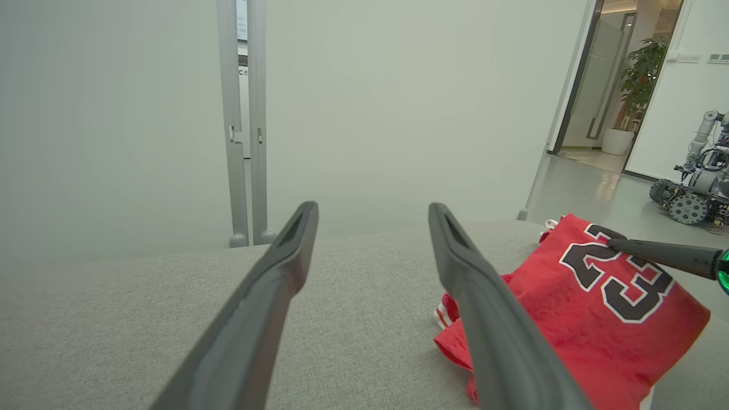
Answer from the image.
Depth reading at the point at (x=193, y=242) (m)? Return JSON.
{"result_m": 0.661}
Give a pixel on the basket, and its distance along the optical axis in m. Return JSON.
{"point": null, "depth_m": null}
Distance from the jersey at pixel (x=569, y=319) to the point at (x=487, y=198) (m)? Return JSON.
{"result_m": 0.786}
